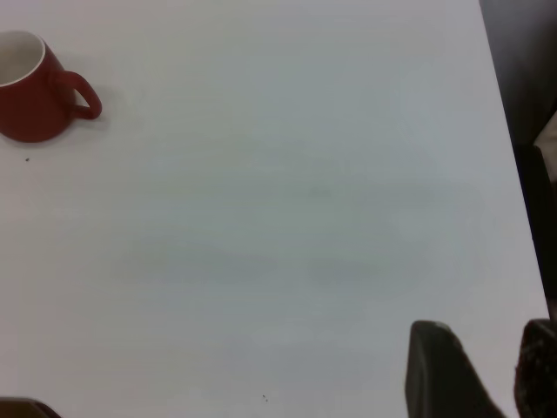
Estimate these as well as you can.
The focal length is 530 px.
the point at (20, 70) distance from lens ... 54.6 centimeters
line length the point at (415, 157) to the point at (412, 305) ... 16.5 centimeters
depth to the point at (476, 118) ... 58.4 centimeters
the point at (412, 305) depth from viewpoint ... 48.3 centimeters
the point at (318, 285) compared to the point at (246, 60), nearer ... the point at (318, 285)
nearer the camera, the point at (404, 377) or the point at (415, 157) ... the point at (404, 377)
